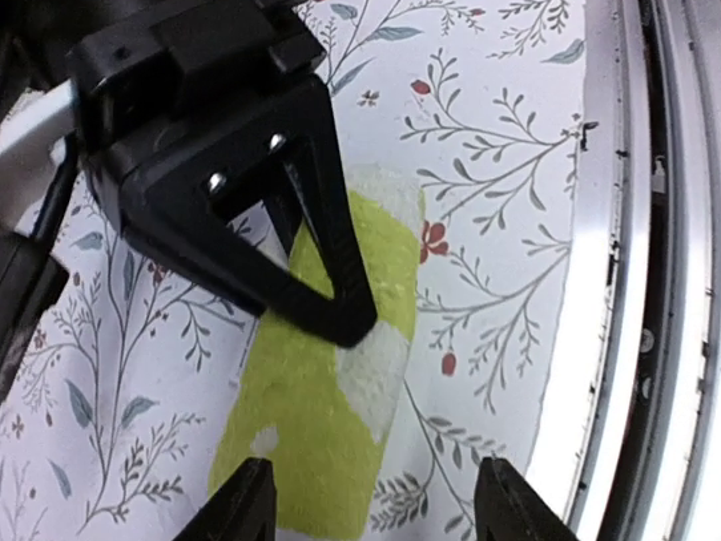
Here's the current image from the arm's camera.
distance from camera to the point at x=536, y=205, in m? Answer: 0.170
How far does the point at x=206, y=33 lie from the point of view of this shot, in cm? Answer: 9.0
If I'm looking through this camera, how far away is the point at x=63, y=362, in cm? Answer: 21.5
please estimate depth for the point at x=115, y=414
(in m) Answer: 0.195
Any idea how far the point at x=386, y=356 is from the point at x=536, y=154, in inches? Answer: 4.1
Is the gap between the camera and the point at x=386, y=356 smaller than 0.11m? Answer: No.
